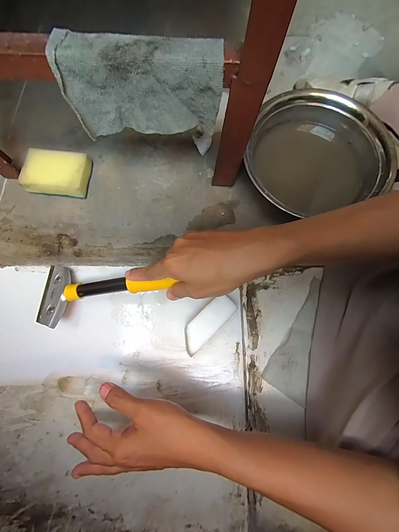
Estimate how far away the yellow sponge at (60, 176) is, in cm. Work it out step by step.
Edges: (21, 168), (91, 176)
True span: about 12.2 cm
Span in the image = sqrt((91 - 21)^2 + (176 - 168)^2) = 70 px
Focal length: about 250 px
Depth = focal length * true span / span in the image = 250 * 12.2 / 70 = 43.6 cm
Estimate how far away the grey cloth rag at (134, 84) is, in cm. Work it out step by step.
Edges: (49, 65), (223, 76)
True span: about 19.5 cm
Span in the image = sqrt((223 - 49)^2 + (76 - 65)^2) = 174 px
Depth = focal length * true span / span in the image = 250 * 19.5 / 174 = 28.0 cm
